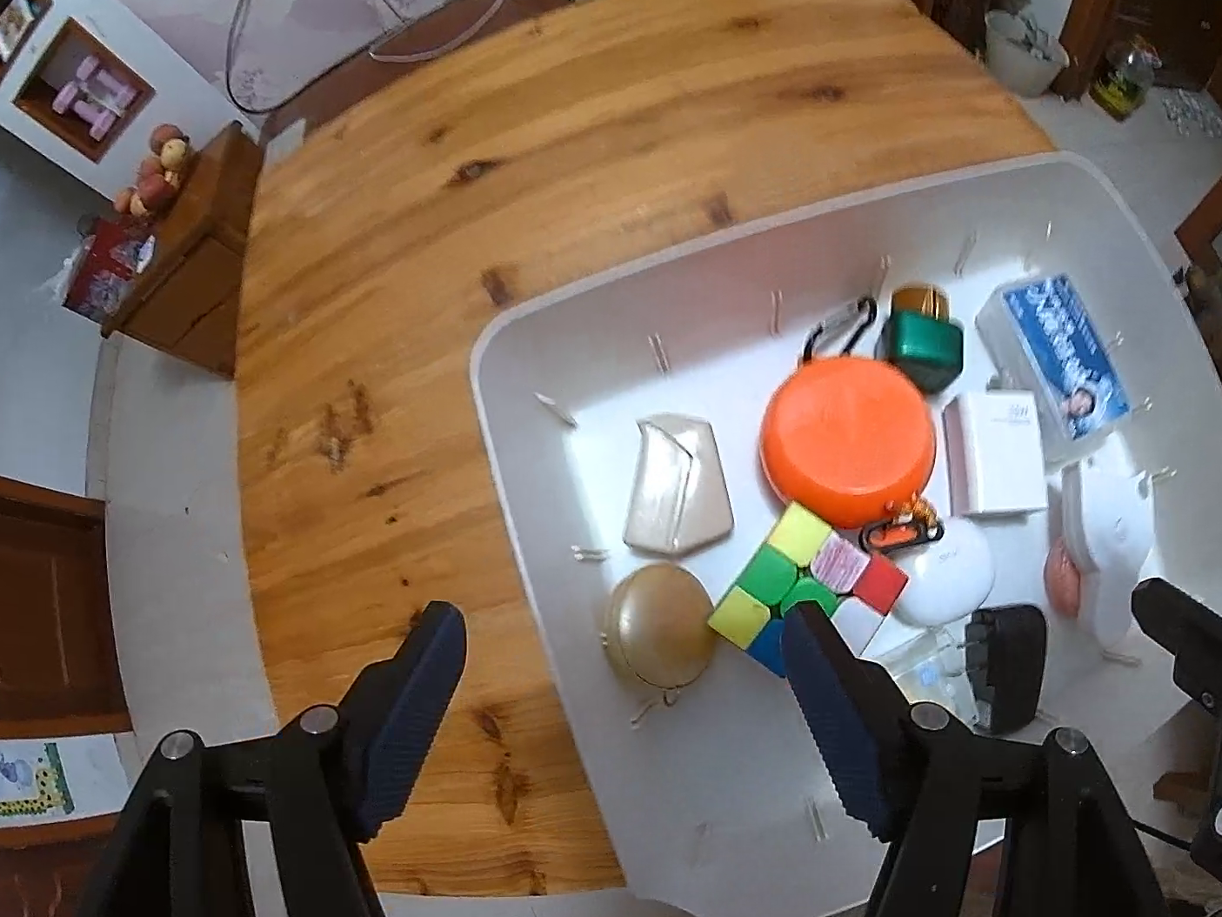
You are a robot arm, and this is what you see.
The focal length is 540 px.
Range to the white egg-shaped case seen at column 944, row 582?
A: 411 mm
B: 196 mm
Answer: B: 196 mm
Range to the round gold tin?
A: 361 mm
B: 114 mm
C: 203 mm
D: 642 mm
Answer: C: 203 mm
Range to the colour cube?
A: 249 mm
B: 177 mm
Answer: B: 177 mm
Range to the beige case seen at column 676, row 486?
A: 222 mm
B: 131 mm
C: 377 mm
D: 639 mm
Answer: A: 222 mm
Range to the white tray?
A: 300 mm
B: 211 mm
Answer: B: 211 mm
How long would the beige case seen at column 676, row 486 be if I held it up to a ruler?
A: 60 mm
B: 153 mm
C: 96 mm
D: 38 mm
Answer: A: 60 mm
